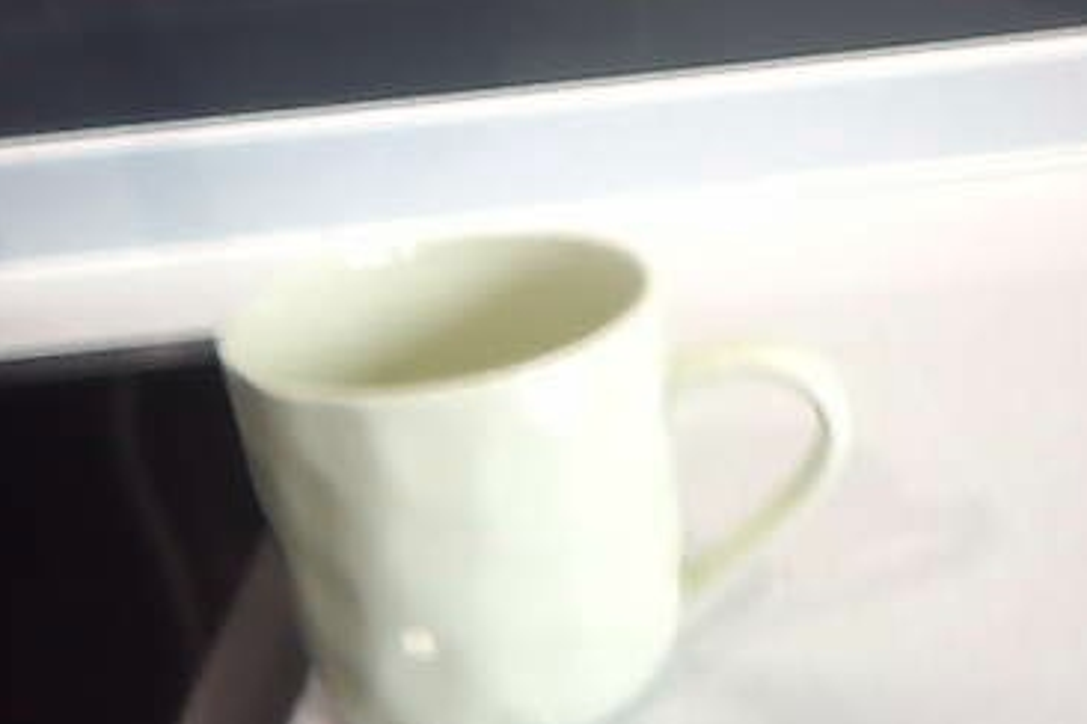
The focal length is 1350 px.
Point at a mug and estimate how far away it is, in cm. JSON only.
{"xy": [479, 491], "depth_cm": 25.6}
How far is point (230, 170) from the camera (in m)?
0.588
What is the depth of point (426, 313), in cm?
31.5
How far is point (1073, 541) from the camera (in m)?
0.339
